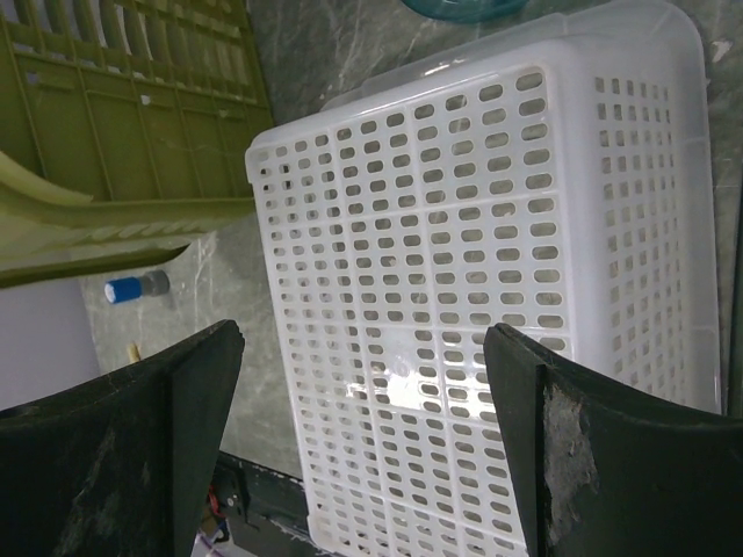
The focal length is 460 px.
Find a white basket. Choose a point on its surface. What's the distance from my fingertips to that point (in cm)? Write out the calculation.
Where the fingertips would meet: at (370, 326), depth ≈ 14.9 cm
White basket: at (514, 179), depth ≈ 18.2 cm
Forward = object depth - fingertip depth = 18.2 - 14.9 = 3.3 cm
Right of the fingertips ≈ 5.7 cm
Down from the fingertips ≈ -5.5 cm
Straight-line distance = sqrt(forward^2 + right^2 + down^2) = sqrt(3.3^2 + 5.7^2 + (-5.5)^2) = 8.6 cm
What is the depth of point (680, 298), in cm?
23.5
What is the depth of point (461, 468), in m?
0.227
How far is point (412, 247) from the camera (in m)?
0.219
